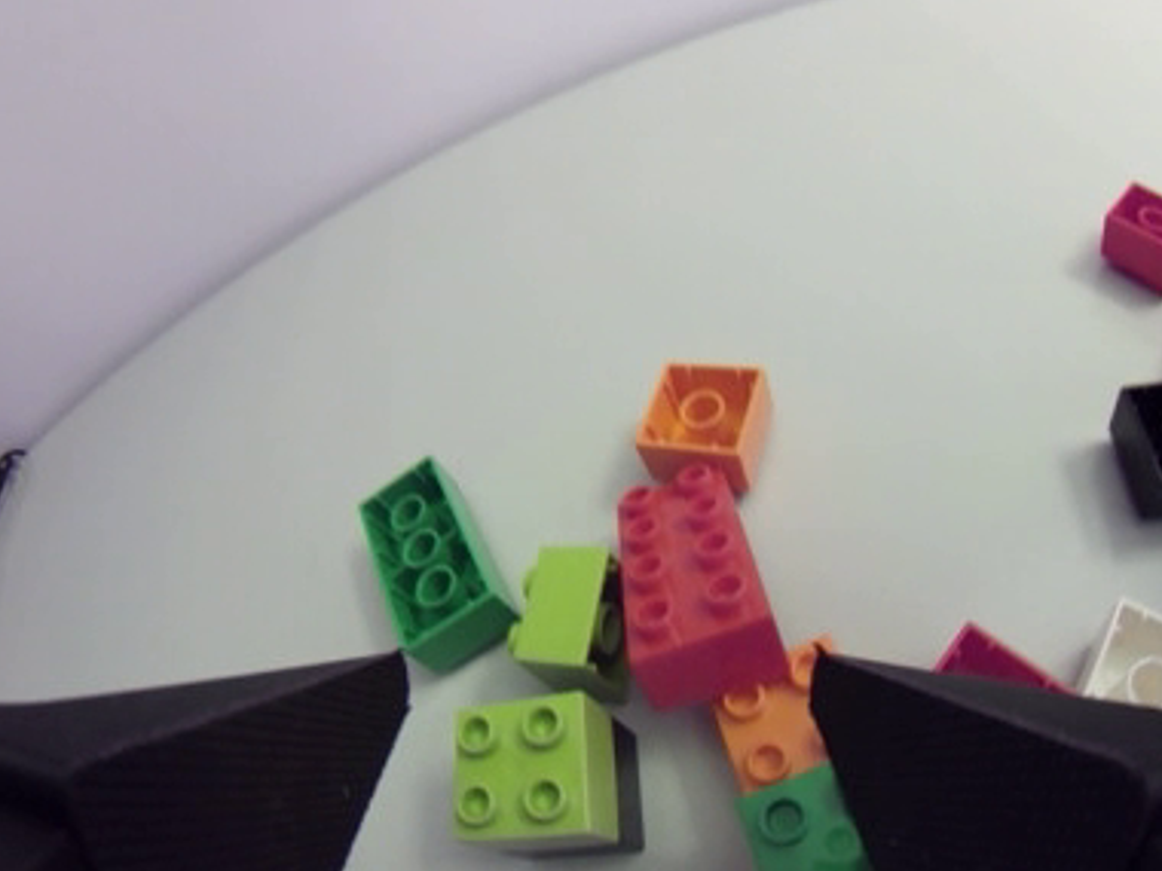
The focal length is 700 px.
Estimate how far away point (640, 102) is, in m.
0.372
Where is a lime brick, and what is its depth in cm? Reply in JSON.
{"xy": [564, 637], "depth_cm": 16.2}
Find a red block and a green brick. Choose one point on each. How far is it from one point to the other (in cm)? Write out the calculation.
Red block: pixel (707, 649), depth: about 14.1 cm
Green brick: pixel (441, 585), depth: about 20.3 cm
Offset in the image plane: about 7.0 cm
Depth offset = 20.3 - 14.1 = 6.2 cm
Total distance = sqrt(offset in the image plane^2 + depth offset^2) = sqrt(7.0^2 + 6.2^2) = 9.4 cm
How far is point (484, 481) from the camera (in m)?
0.242
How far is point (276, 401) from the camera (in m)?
0.329
